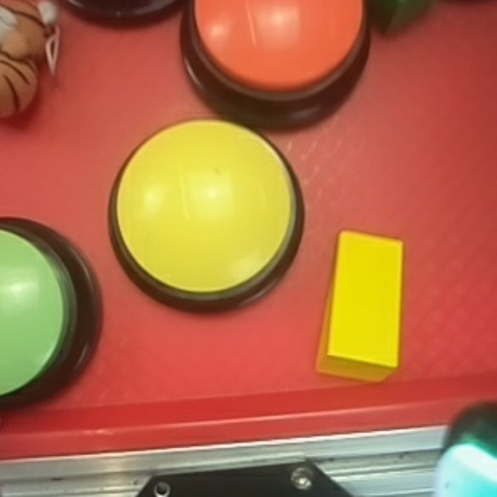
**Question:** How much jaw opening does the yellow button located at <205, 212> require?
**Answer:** 79 millimetres

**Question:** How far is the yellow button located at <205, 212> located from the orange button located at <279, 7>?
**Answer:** 92 millimetres

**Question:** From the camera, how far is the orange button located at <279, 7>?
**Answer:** 229 millimetres

